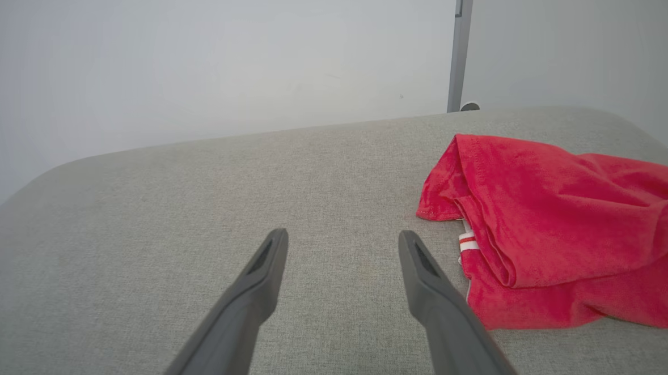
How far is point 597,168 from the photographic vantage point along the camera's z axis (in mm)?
210

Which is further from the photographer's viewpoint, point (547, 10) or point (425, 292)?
point (547, 10)

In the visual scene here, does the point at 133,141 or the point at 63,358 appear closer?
the point at 63,358

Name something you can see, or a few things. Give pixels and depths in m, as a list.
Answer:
- garment [561,228]: 0.197 m

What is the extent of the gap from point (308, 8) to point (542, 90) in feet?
1.92

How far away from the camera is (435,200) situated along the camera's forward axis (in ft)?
0.88

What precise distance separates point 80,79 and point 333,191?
738 millimetres

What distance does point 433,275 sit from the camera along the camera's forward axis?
8.4cm

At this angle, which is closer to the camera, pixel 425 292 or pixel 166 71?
pixel 425 292

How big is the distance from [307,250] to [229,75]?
527mm

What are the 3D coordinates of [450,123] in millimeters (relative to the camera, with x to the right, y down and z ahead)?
(172, -94, 409)

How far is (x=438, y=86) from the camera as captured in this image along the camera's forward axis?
614 millimetres

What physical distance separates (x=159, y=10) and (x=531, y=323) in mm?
757

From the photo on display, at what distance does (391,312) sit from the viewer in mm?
214

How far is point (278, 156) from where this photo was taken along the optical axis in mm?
402

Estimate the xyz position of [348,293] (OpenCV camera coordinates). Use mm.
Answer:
(12, 88, 231)

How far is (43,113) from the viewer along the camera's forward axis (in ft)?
2.35

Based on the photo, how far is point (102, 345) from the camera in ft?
0.79
